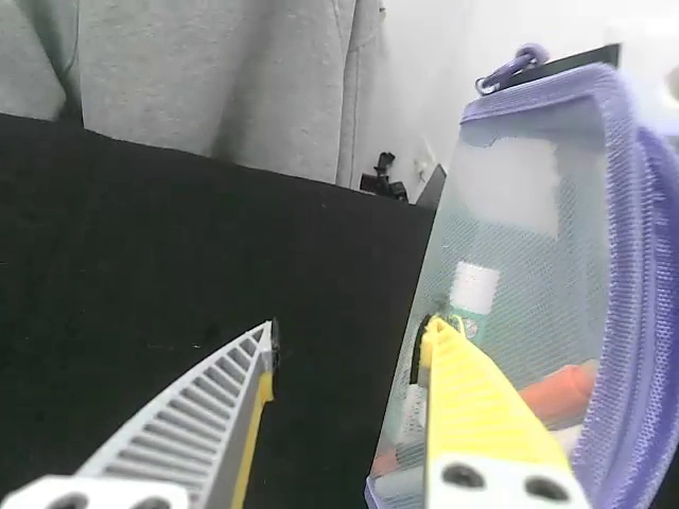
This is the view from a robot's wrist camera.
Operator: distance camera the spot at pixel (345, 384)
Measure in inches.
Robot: Maybe 14.6 in.
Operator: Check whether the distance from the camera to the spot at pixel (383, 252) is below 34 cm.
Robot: no
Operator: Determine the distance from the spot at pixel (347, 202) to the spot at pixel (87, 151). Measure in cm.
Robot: Approximately 22.3 cm.
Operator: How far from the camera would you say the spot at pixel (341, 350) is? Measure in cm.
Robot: 39.4 cm.
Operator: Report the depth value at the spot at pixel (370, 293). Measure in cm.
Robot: Its depth is about 42.8 cm.
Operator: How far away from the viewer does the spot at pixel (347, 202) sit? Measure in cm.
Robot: Close to 45.2 cm.
